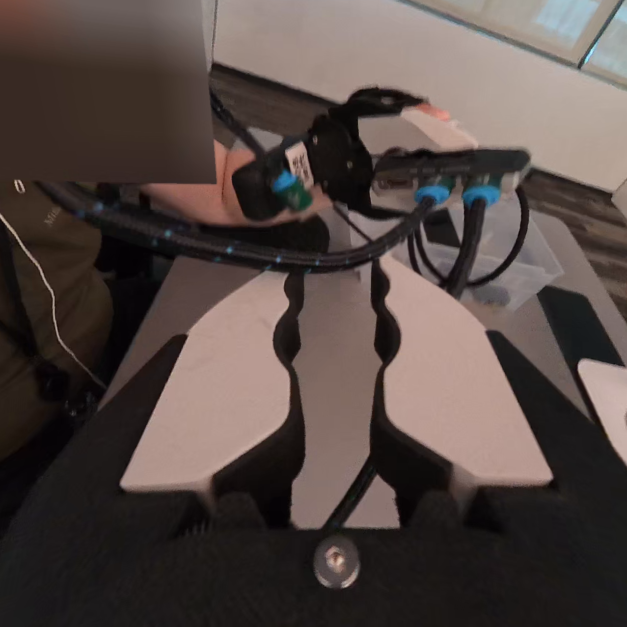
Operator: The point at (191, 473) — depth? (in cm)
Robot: 7 cm
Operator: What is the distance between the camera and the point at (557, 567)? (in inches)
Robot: 2 in
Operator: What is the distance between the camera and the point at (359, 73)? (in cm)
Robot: 262 cm
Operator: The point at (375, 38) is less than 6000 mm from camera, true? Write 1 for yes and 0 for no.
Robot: 1
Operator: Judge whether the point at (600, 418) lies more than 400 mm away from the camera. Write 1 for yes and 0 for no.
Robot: 1
